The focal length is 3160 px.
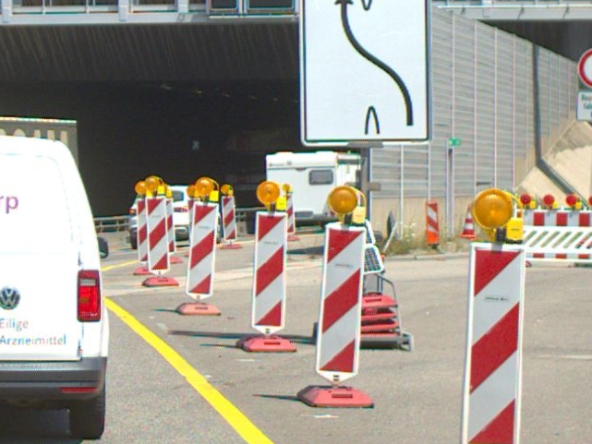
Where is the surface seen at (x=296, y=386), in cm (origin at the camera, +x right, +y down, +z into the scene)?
(0, 126, 2449)

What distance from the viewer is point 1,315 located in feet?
58.6

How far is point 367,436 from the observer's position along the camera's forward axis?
19878 mm

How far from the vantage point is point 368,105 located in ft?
98.8

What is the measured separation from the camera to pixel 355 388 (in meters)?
24.6

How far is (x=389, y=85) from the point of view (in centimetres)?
3013

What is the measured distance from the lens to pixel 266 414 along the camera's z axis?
21.6m

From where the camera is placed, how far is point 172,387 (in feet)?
78.3

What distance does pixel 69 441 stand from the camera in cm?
1924

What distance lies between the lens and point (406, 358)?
28172 millimetres
